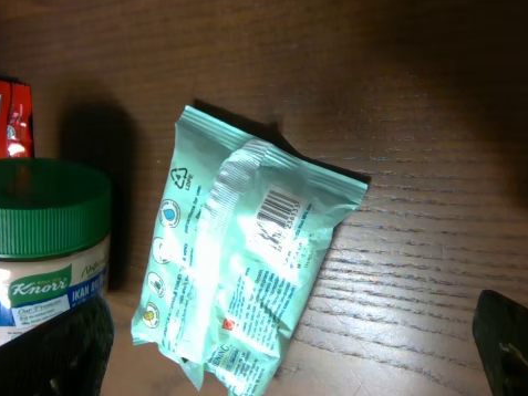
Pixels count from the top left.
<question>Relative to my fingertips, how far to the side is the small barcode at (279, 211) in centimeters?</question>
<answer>0.3 to the left</answer>
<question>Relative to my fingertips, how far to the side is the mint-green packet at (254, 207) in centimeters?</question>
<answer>1.3 to the left</answer>
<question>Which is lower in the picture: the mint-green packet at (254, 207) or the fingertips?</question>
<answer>the fingertips</answer>
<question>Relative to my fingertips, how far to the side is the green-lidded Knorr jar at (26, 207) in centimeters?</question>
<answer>10.7 to the left</answer>
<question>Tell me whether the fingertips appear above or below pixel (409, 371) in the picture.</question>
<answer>above</answer>
